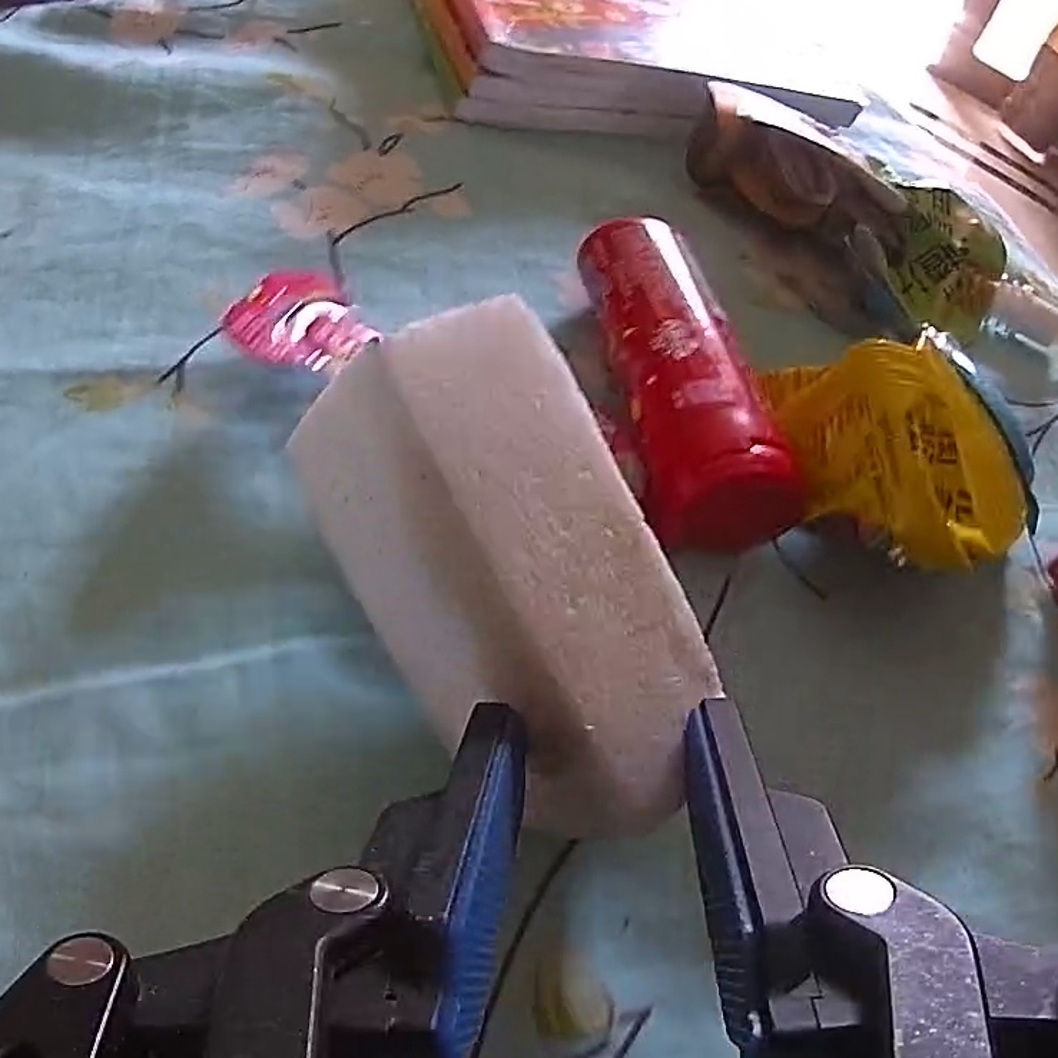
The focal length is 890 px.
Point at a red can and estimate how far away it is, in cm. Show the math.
Location: (687, 388)
Opposite edges: (625, 406), (744, 359)
Size in the image = sqrt((744 - 625)**2 + (406 - 359)**2) = 128 px
Real size ~ 2.9 cm
Depth = focal length * real size / size in the image = 890 * 2.9 / 128 = 20.2 cm
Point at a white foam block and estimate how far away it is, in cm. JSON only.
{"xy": [494, 496], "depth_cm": 12.9}
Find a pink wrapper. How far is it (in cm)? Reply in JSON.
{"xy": [287, 317], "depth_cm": 17.7}
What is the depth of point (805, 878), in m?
0.083
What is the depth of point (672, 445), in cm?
18.2
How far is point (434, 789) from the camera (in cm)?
14.9
